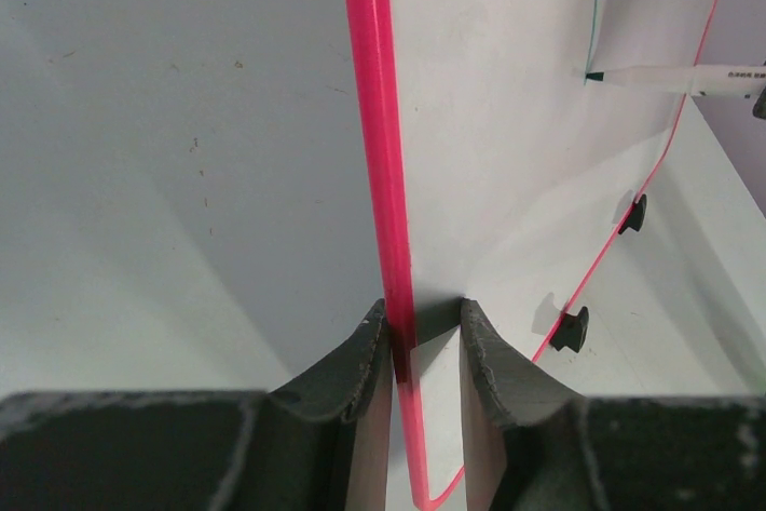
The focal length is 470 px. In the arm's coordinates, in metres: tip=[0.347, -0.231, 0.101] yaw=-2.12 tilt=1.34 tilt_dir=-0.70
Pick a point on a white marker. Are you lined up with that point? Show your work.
White marker: pixel (702, 79)
Going straight down, the gripper lands at: (322, 364)
Offset right in the image ≈ 0.062 m
Offset up in the image ≈ 0.072 m
Image right, in the arm's axes = (cos(yaw), sin(yaw)) = (cos(-2.12), sin(-2.12)) = (-0.522, -0.853)
Image up, in the arm's axes = (-sin(yaw), cos(yaw)) = (0.853, -0.522)
Move = offset right * image right + offset up * image up = 0.062 * (-0.522, -0.853) + 0.072 * (0.853, -0.522) = (0.029, -0.090) m
New position = tip + move = (0.347, -0.231) + (0.029, -0.090) = (0.376, -0.321) m
Length of the move = sqrt(0.029^2 + (-0.090)^2) = 0.095 m
Lined up (within 0.02 m)? 0.095 >= 0.02, so no
